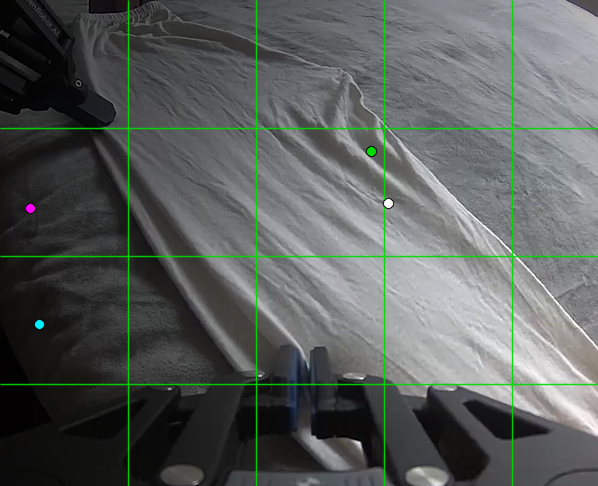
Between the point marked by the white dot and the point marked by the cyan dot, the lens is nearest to the point marked by the cyan dot.
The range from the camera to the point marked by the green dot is 26cm.
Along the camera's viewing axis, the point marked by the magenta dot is 21cm out.
